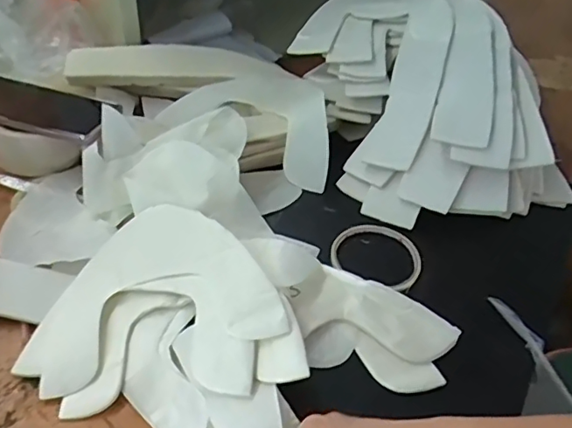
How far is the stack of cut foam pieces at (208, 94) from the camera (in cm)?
69.0
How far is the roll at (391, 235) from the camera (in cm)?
53.6
